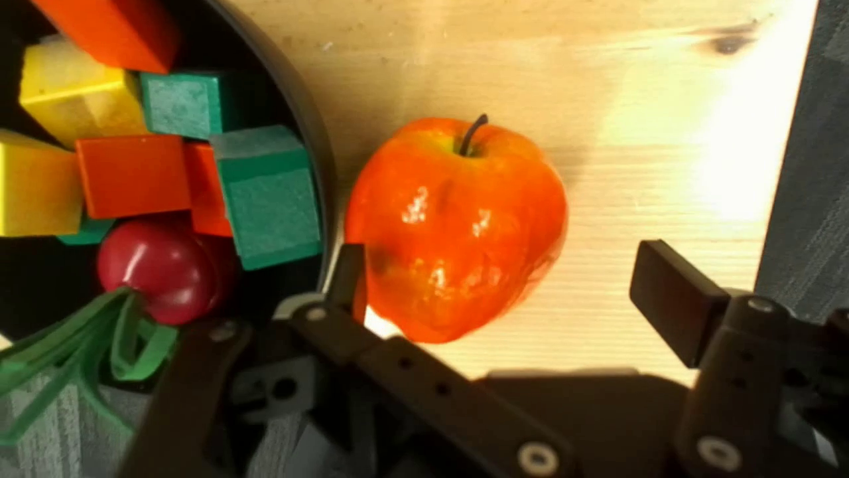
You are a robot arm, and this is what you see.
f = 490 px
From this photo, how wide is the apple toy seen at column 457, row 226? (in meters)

0.081

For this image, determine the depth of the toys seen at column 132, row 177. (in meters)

0.203

